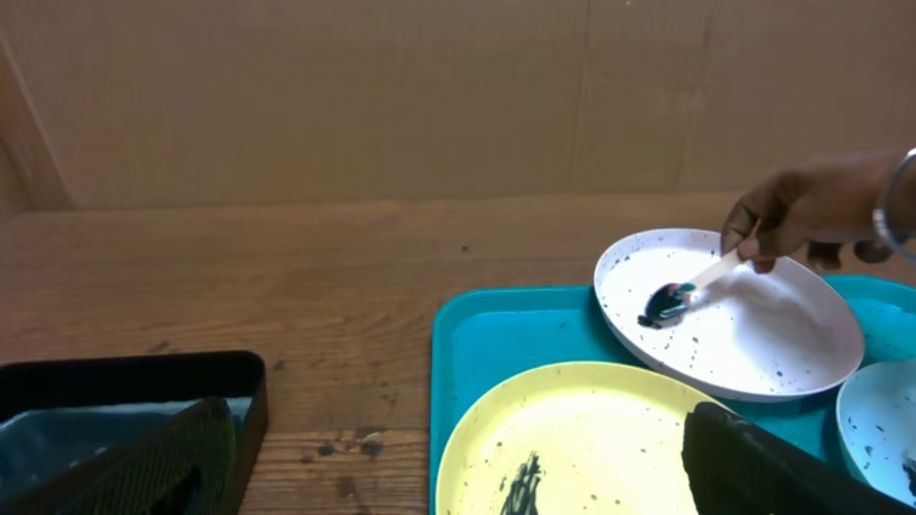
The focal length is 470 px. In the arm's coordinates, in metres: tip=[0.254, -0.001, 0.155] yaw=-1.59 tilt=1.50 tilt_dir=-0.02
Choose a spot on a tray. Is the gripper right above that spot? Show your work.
Tray: at (513, 329)
Where the gripper would land: below the image
Gap right in the image ≈ 0.043 m
Gap up in the image ≈ 0.231 m
Image right, in the arm's axes = (cos(yaw), sin(yaw)) = (cos(-1.59), sin(-1.59)) = (-0.019, -1.000)
Image up, in the arm's axes = (-sin(yaw), cos(yaw)) = (1.000, -0.019)
Move = gap right × image right + gap up × image up = 0.043 × (-0.019, -1.000) + 0.231 × (1.000, -0.019) = (0.230, -0.047) m
Target = tip + move = (0.254, -0.001) + (0.230, -0.047) = (0.484, -0.048) m
Distance to move = √(0.230² + (-0.047)²) = 0.235 m
Lined up (within 0.02 m)? 0.235 ≥ 0.02, so no
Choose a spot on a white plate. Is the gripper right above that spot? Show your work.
White plate: at (765, 344)
Where the gripper would land: below the image
Gap right in the image ≈ 0.228 m
Gap up in the image ≈ 0.201 m
Image right, in the arm's axes = (cos(yaw), sin(yaw)) = (cos(-1.59), sin(-1.59)) = (-0.019, -1.000)
Image up, in the arm's axes = (-sin(yaw), cos(yaw)) = (1.000, -0.019)
Move = gap right × image right + gap up × image up = 0.228 × (-0.019, -1.000) + 0.201 × (1.000, -0.019) = (0.197, -0.232) m
Target = tip + move = (0.254, -0.001) + (0.197, -0.232) = (0.451, -0.233) m
Distance to move = √(0.197² + (-0.232)²) = 0.304 m
Lined up (within 0.02 m)? 0.304 ≥ 0.02, so no
